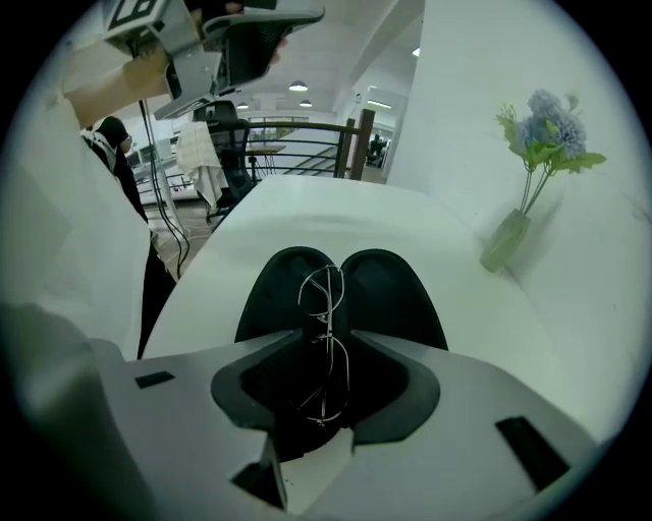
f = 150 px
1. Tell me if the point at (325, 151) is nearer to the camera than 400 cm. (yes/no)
Yes.
